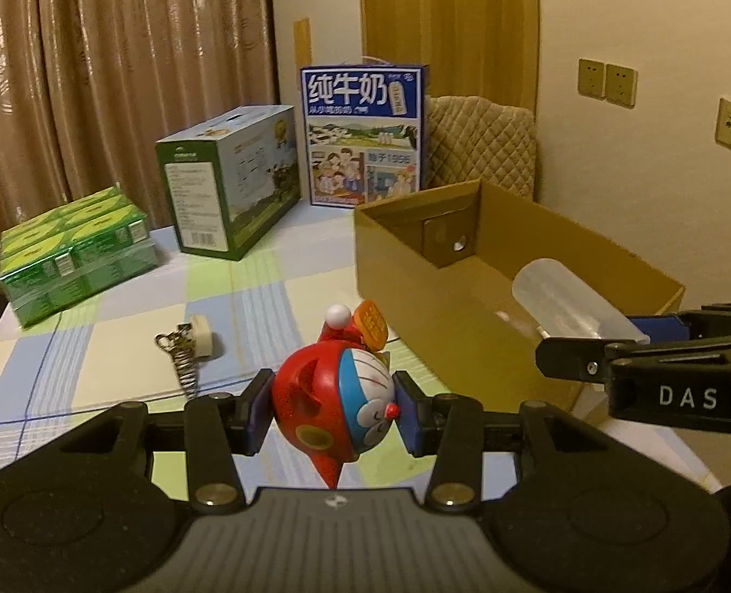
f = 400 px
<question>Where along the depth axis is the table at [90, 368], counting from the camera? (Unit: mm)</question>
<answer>421 mm.</answer>
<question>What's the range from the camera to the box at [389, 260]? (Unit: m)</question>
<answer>0.436 m.</answer>
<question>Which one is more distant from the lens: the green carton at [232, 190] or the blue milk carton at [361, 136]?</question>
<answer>The blue milk carton.</answer>
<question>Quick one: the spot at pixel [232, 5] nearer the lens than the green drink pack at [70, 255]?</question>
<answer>No.</answer>
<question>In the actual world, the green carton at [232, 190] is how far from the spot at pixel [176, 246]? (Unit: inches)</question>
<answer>7.4 in.</answer>
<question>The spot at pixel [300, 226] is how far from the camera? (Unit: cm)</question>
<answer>72.6 cm.</answer>
